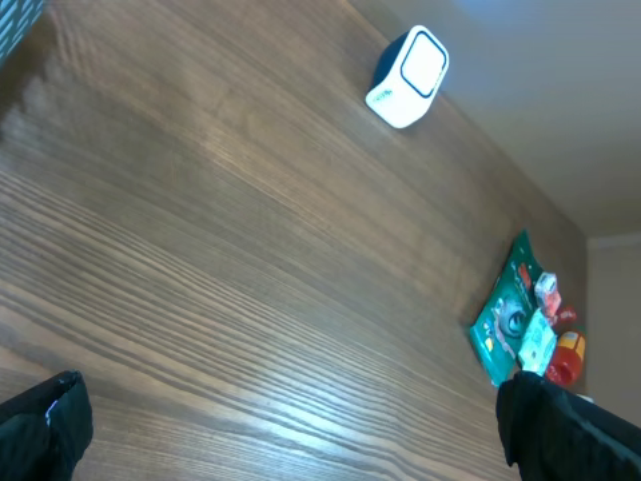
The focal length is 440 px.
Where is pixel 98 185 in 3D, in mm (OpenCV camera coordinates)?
(-215, -54, 407)

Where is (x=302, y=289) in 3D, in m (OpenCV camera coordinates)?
(-0.023, 0.060, 0.538)

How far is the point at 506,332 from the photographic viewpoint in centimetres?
78.5

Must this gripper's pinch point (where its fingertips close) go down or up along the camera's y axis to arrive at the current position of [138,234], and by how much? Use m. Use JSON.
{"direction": "up", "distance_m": 0.040}

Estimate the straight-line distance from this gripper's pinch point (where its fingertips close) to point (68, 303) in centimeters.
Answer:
35.6

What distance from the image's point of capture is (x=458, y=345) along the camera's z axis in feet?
2.341

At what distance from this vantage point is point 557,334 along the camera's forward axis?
908mm

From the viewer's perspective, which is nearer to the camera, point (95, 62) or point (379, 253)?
point (95, 62)

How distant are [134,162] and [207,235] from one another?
0.350 ft

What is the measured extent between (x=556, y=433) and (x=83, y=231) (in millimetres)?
411

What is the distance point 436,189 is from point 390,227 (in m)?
0.146

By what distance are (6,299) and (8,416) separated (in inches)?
13.71

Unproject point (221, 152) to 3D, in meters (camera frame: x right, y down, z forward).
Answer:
(-0.116, -0.102, 0.499)

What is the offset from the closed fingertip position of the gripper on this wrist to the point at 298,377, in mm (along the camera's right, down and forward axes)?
(-21, 128, 417)

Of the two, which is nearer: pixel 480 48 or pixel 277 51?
pixel 277 51

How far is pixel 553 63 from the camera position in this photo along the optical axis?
709mm

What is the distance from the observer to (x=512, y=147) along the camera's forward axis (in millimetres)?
901

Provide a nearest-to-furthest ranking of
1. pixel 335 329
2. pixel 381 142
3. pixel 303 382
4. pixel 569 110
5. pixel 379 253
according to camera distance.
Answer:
pixel 303 382 → pixel 335 329 → pixel 379 253 → pixel 381 142 → pixel 569 110

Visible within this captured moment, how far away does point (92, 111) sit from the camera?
0.417m

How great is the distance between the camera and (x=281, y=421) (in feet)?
1.596

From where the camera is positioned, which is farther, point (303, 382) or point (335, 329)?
point (335, 329)

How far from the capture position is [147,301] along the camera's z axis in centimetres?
41.8

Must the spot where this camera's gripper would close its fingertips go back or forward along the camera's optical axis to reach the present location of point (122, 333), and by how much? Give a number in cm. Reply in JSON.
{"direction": "forward", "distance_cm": 30.3}

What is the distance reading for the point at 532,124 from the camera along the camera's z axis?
0.834 metres

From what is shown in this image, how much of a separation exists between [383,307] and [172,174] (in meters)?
0.341

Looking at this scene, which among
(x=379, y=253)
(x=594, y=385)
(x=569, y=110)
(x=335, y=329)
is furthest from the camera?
(x=594, y=385)

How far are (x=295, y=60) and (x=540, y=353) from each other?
26.83 inches
